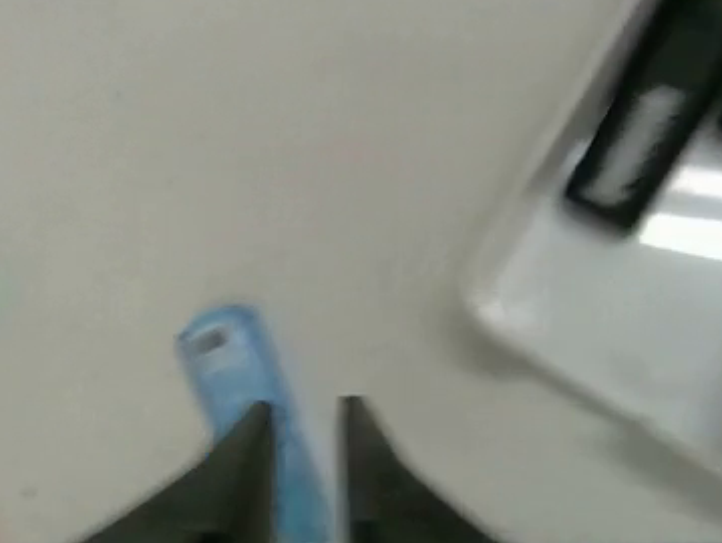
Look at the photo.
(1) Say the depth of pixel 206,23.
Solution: About 28.4 cm
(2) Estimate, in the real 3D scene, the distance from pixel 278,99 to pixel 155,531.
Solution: About 20.7 cm
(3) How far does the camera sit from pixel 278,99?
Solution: About 27.1 cm
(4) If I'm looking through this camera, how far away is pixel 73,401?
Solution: About 27.6 cm
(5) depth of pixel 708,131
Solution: About 22.4 cm
